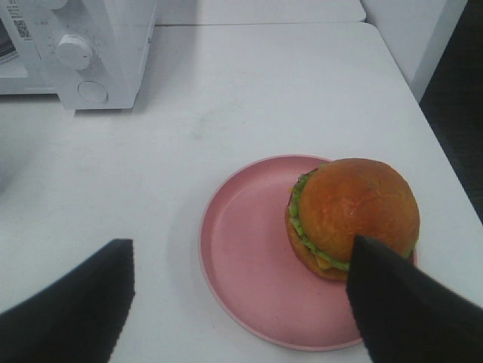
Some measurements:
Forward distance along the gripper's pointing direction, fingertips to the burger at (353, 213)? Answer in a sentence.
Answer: Moving straight along its axis, the tool tip reaches the level of the burger at (353, 213) after 6.7 in.
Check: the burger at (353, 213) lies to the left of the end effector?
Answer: no
